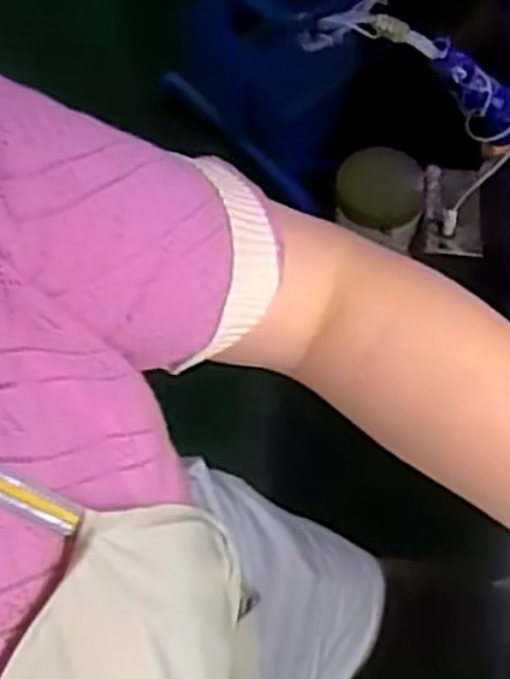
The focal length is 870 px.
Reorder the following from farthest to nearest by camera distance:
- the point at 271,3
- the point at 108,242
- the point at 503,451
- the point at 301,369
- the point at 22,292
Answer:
the point at 271,3 → the point at 301,369 → the point at 503,451 → the point at 108,242 → the point at 22,292

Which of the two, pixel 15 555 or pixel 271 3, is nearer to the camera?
pixel 15 555

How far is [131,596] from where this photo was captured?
0.285 m

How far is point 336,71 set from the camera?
4.073 ft

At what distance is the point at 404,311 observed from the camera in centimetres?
34.6

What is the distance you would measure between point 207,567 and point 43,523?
0.082 meters

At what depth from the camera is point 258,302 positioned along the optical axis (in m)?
0.324

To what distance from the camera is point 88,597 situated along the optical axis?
0.271 metres

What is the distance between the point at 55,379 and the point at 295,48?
1.069 metres

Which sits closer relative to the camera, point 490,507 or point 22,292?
point 22,292

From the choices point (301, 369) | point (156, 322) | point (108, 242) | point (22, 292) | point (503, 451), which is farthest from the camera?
point (301, 369)

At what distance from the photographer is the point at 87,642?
0.270 m

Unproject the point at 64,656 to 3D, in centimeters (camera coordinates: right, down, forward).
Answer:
(-5.4, 8.9, 26.5)

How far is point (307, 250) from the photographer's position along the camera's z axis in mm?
352

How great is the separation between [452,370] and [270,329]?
0.080 meters

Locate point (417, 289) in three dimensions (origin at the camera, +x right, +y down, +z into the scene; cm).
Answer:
(6.7, -2.1, 35.2)

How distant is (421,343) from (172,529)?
117 mm

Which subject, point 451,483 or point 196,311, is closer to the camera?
point 196,311

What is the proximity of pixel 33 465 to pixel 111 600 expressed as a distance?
5.2 cm

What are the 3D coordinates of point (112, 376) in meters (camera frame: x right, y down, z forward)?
(-0.045, 0.011, 0.282)

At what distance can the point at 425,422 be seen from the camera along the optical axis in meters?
0.357

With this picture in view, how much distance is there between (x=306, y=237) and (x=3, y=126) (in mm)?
147

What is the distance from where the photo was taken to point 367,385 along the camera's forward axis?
1.207 ft
